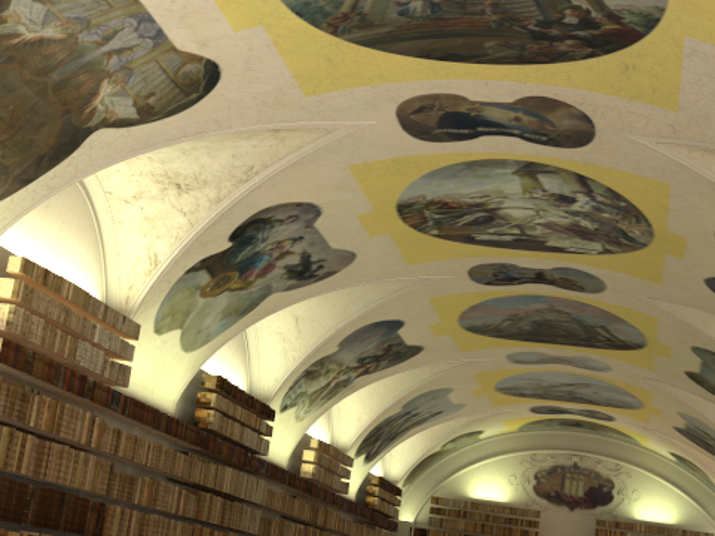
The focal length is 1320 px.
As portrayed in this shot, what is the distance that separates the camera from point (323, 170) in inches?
709

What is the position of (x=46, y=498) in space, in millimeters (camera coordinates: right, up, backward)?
(-3826, -2840, -16123)

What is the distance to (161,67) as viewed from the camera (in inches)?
552

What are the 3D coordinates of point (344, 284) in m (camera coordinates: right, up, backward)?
(-0.24, -0.28, -23.23)

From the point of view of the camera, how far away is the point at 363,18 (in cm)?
1379

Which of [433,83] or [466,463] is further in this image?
[466,463]

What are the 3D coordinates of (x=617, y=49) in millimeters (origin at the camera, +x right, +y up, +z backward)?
(2656, 2244, -13674)

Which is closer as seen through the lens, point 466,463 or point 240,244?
point 240,244

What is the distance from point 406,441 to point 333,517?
30.0ft

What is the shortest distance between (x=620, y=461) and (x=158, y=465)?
82.1ft

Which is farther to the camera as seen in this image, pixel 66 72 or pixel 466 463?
pixel 466 463

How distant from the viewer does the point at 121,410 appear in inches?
718

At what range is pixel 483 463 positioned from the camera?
4286cm

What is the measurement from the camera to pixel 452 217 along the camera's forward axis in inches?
814

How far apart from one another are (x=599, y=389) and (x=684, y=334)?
31.7 ft

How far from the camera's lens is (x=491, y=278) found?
2430 centimetres

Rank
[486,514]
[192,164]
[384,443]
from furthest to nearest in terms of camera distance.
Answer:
[486,514]
[384,443]
[192,164]

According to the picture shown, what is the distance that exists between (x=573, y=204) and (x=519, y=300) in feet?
22.1

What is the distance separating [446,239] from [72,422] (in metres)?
7.66

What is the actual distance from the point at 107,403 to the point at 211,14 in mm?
6573

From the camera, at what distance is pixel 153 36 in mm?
13370

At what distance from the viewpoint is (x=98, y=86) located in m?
13.8

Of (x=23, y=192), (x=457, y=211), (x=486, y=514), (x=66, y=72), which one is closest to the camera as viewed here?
(x=66, y=72)
